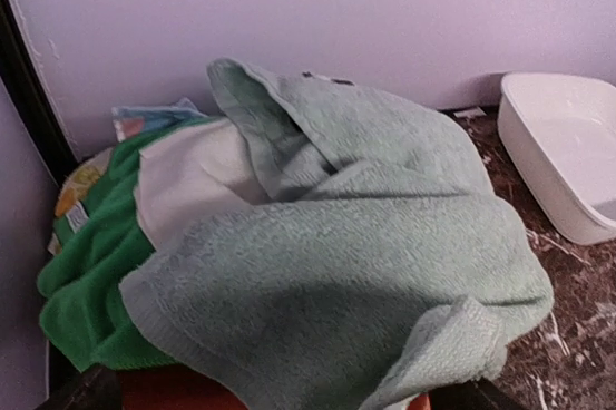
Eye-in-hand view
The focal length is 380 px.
In an image editor, if I drag the white tag seen at <77, 211> horizontally until it overlaps the gripper, which direction, right or left, do I drag?
Right.

If I pad the canvas so the white tag seen at <77, 211> ends up centred, which side needs the extra padding, right or left?
Left.

Turned upside down by a half turn, would the image show the cloth seen at <211, 179> in its right half?
Yes.

